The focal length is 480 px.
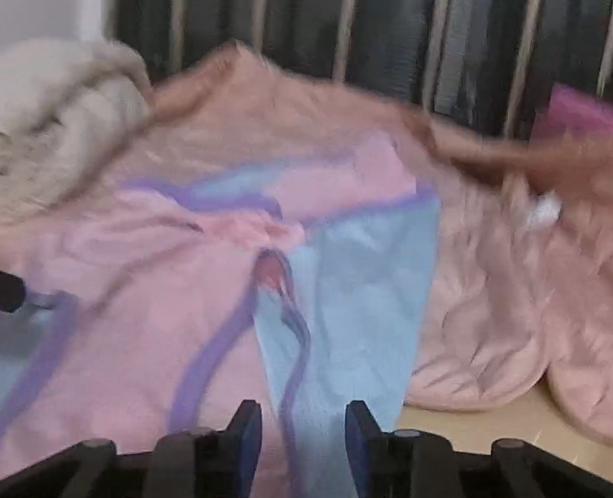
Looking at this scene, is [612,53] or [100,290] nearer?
[100,290]

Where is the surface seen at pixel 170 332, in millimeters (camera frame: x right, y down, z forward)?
(-71, 43, 240)

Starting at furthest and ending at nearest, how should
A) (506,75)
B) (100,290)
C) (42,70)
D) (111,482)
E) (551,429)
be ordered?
(506,75)
(42,70)
(100,290)
(551,429)
(111,482)

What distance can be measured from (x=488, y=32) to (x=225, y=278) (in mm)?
616

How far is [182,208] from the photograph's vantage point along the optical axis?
0.36 meters

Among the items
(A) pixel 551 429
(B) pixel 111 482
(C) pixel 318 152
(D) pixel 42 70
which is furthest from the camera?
(C) pixel 318 152

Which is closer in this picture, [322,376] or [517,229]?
[322,376]

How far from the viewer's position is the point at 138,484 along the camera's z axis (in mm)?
80

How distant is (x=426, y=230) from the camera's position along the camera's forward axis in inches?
13.99

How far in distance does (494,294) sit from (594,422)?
4.16 inches

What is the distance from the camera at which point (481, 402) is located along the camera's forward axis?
0.20m

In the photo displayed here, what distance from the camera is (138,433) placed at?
18.2cm

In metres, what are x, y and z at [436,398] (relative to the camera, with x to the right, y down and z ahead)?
(0.061, 0.069, 0.208)

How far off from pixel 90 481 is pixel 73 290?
220 mm

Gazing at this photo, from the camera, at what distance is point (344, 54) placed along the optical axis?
67.5 cm

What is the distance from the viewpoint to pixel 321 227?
0.34 metres

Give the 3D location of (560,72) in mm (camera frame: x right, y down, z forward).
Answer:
(386, -281, 620)

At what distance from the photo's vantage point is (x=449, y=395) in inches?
8.21

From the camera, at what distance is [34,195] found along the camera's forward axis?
13.09 inches

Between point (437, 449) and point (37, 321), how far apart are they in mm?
229

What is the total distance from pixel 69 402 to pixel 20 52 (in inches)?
18.50

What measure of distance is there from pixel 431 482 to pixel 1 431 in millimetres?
189
